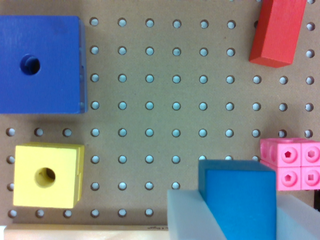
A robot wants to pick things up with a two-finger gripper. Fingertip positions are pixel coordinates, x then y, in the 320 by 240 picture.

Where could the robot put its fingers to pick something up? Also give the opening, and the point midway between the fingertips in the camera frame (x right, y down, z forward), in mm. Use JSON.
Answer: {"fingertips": [[11, 169], [94, 173]], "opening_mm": 72, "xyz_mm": [-96, 47, 276]}

